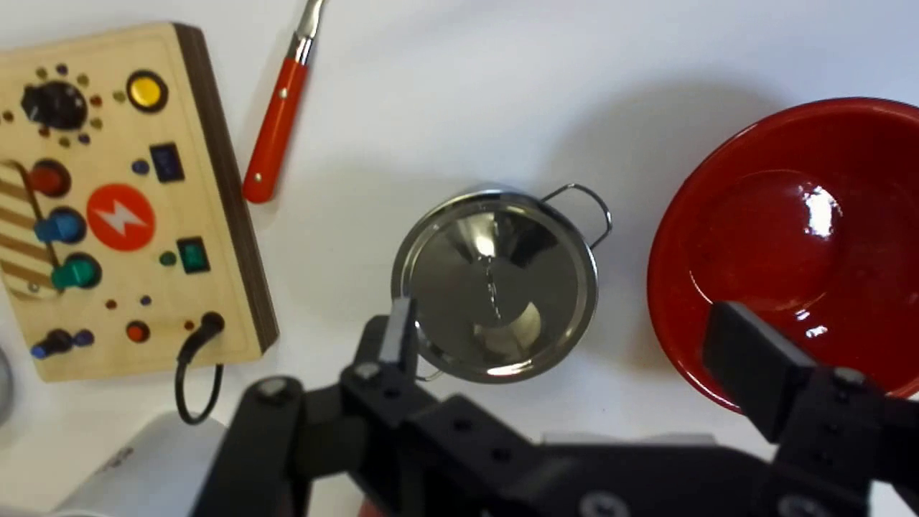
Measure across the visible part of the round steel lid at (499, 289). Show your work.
Physical span ≈ 9.9 cm
Edge pixels: (455, 198), (540, 372)
Apparent span = sqrt((540 - 455)^2 + (372 - 198)^2) = 194 px
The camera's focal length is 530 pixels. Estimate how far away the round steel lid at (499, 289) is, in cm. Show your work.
Distance from the camera = focal length * physical span / apparent span = 530 * 9.9 / 194 = 27.0 cm
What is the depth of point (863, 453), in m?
0.088
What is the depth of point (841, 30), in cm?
27.5
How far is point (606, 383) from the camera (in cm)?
33.8
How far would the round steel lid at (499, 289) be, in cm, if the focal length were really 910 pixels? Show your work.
Distance from the camera = focal length * physical span / apparent span = 910 * 9.9 / 194 = 46.4 cm
